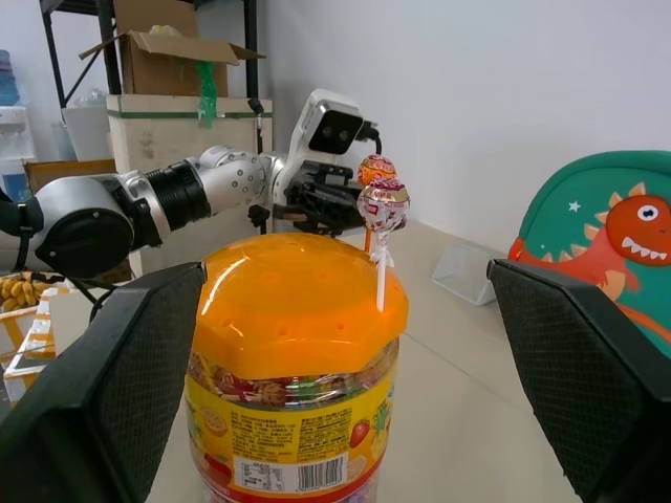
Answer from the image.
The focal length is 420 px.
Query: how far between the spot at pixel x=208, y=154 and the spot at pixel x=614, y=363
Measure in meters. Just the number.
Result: 0.384
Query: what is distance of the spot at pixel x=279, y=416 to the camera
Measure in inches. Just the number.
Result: 8.3
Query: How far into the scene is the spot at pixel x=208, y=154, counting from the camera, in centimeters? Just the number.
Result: 39.3
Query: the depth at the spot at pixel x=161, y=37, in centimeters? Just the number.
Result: 94.9
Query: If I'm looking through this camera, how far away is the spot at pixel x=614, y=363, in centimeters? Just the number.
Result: 6.0
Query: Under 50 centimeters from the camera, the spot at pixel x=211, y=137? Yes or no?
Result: No.
